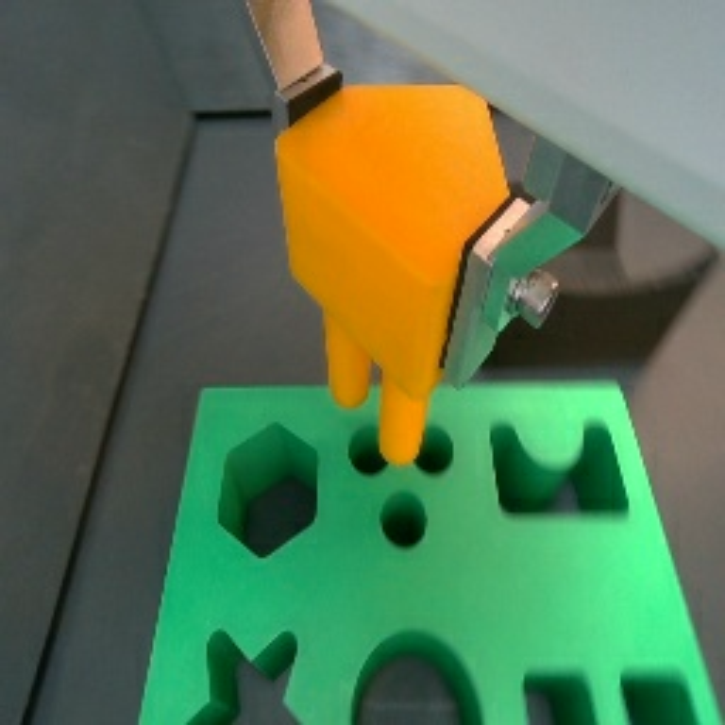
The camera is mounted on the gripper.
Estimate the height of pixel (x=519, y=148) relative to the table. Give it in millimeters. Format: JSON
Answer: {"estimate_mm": 0}
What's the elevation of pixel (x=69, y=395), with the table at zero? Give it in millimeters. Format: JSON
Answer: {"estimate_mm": 32}
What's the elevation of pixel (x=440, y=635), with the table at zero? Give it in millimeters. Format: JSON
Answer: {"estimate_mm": 50}
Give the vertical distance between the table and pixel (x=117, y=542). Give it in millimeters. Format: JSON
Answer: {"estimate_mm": 0}
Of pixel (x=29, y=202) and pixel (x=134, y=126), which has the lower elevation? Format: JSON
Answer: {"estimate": "pixel (x=134, y=126)"}
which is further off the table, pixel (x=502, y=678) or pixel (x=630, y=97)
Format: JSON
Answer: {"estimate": "pixel (x=630, y=97)"}
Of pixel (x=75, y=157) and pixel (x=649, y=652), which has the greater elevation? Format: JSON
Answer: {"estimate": "pixel (x=75, y=157)"}
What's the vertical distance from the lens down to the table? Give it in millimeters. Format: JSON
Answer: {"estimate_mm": 256}
